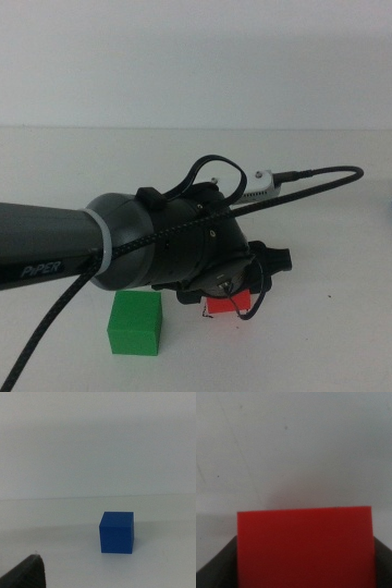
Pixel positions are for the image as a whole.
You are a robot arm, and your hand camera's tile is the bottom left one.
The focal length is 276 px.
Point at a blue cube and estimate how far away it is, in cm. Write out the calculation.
Location: (116, 532)
Endpoints: (116, 511), (116, 553)
Size in pixels = 553 − 511 = 42 px
Physical size ≈ 6.8 cm
Distance = focal length × physical size / size in pixels = 276 × 6.8 / 42 = 44.7 cm
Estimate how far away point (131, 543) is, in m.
0.44
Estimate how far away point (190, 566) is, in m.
0.41
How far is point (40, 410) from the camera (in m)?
0.58
